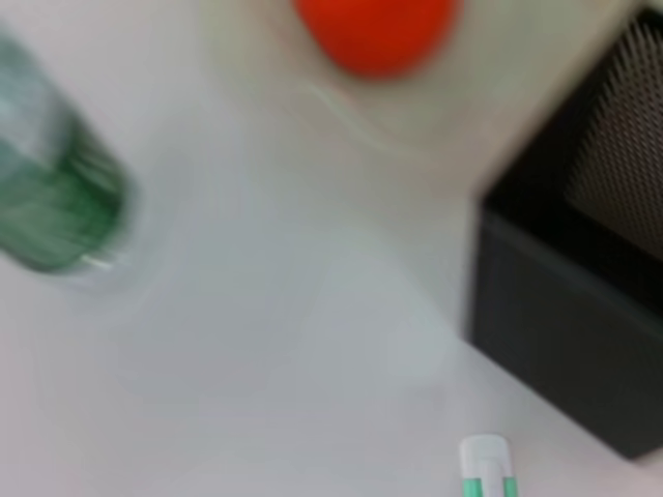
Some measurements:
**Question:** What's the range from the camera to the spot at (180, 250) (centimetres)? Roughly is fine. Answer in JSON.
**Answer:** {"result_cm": 28}

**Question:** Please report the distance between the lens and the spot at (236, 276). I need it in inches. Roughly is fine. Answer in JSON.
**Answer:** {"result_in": 11}

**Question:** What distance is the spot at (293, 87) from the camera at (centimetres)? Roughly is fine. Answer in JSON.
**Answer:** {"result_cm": 31}

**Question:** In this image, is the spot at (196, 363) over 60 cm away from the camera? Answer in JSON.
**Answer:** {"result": false}

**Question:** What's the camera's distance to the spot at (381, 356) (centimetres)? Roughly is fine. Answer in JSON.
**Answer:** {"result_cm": 25}

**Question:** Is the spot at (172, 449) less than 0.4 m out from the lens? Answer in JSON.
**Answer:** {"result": true}

